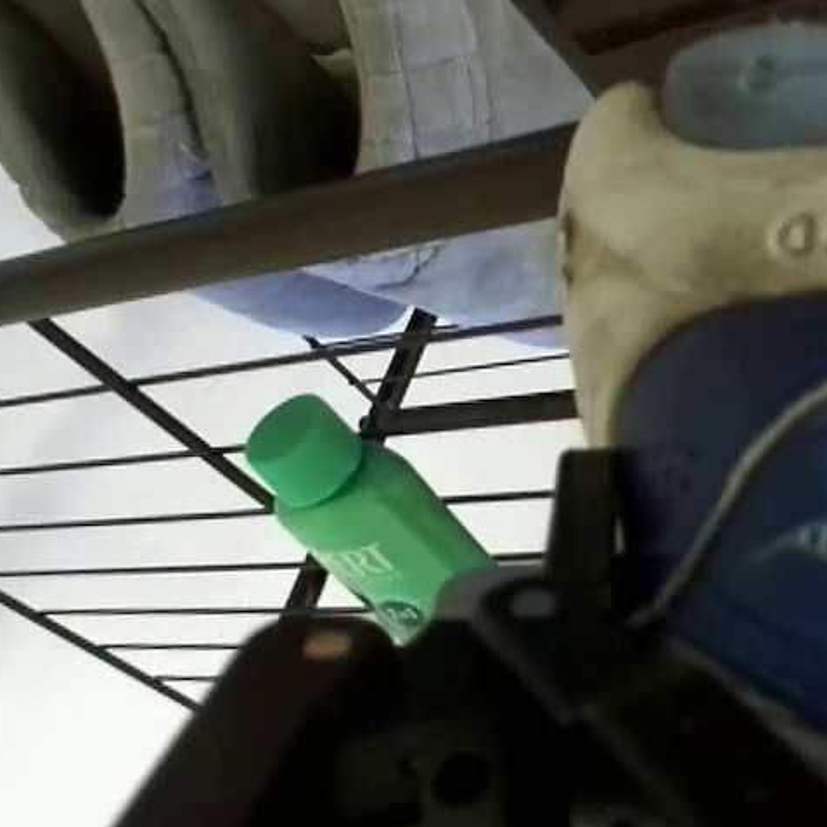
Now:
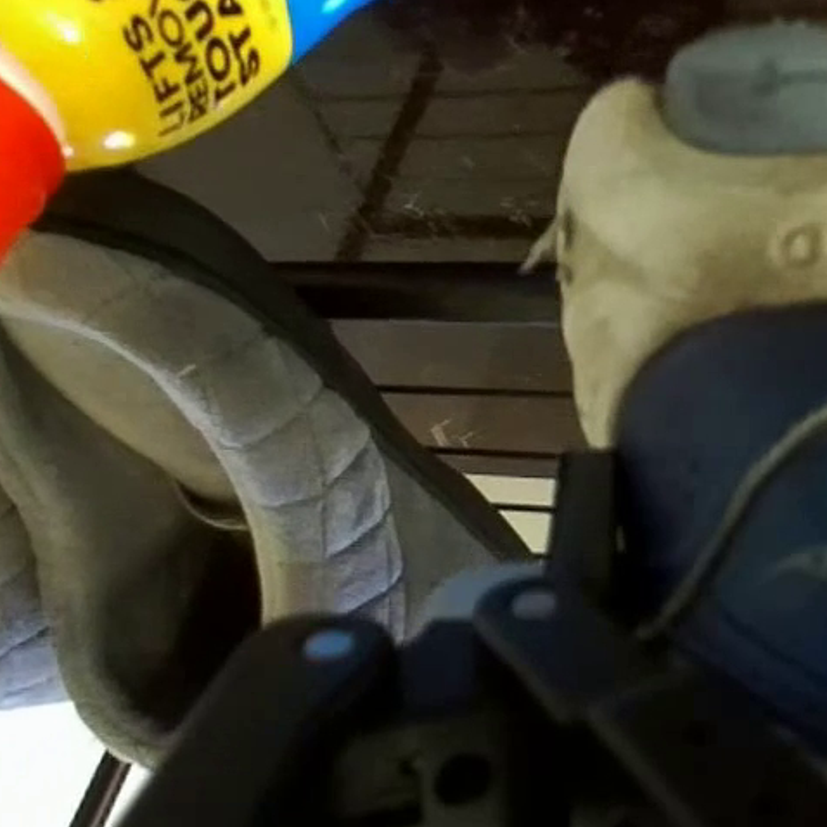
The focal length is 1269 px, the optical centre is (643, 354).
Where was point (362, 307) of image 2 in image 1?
out of view
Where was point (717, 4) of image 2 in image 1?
out of view
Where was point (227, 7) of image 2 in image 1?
out of view
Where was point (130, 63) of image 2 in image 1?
out of view
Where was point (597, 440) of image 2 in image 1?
on the gripper
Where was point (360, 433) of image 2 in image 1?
out of view
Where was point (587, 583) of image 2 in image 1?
on the gripper
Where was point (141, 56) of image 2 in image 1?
out of view
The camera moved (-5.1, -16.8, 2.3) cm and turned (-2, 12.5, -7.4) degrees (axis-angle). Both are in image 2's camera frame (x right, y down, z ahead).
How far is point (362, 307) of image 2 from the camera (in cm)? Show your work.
In image 1: out of view, so can't triangulate
Depth by eye ≈ 30.6 cm
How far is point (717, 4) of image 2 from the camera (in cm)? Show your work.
In image 1: out of view, so can't triangulate
Depth by eye ≈ 40.0 cm
